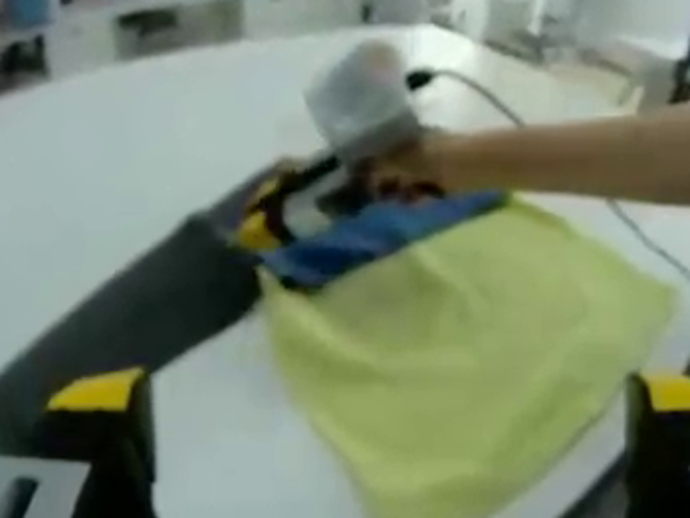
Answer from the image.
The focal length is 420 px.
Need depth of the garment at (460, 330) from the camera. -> The distance between the lens and the garment at (460, 330) is 33.9 centimetres.
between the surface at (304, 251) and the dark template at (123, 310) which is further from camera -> Out of the surface at (304, 251) and the dark template at (123, 310), the one further from the camera is the surface at (304, 251).
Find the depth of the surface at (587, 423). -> The surface at (587, 423) appears at a camera distance of 26.5 centimetres.
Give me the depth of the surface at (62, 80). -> In this image, the depth of the surface at (62, 80) is roughly 81.0 centimetres.
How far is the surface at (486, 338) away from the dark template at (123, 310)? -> Taking depth into account, the surface at (486, 338) and the dark template at (123, 310) are 31.4 centimetres apart.
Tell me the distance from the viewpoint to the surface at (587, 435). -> The camera depth at the surface at (587, 435) is 25.9 centimetres.
